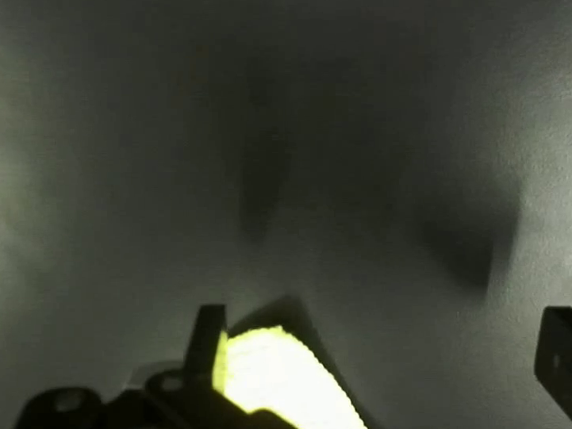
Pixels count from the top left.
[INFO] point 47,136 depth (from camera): 18.1 centimeters.
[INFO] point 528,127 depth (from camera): 17.2 centimeters.
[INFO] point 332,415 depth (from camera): 19.8 centimeters.
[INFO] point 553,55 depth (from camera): 16.6 centimeters.
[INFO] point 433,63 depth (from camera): 16.9 centimeters.
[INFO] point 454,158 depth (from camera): 17.5 centimeters.
